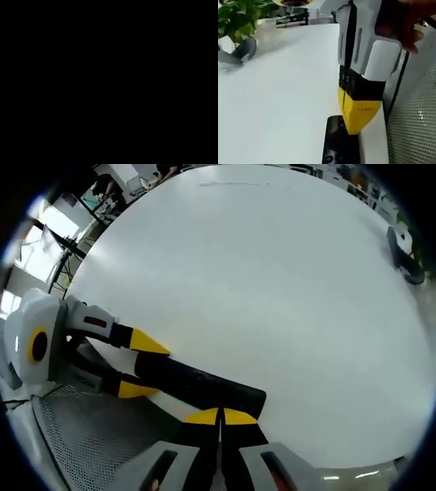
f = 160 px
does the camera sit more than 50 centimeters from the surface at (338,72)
nope

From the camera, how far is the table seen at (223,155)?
Looking through the camera, the table seen at (223,155) is about 16.2 centimeters away.

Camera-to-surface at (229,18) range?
The distance between the lens and the surface at (229,18) is 49.3 centimeters.

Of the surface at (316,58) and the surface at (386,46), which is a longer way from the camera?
Comparing the surface at (386,46) and the surface at (316,58), the more distant object is the surface at (316,58).

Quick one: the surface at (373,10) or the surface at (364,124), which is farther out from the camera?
Between the surface at (364,124) and the surface at (373,10), the greater distance from the camera belongs to the surface at (364,124).

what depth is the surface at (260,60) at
Seen from the camera, the surface at (260,60) lies at a depth of 52.1 centimeters.

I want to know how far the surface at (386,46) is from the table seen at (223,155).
The vector from the surface at (386,46) to the table seen at (223,155) has a length of 22.2 centimeters.

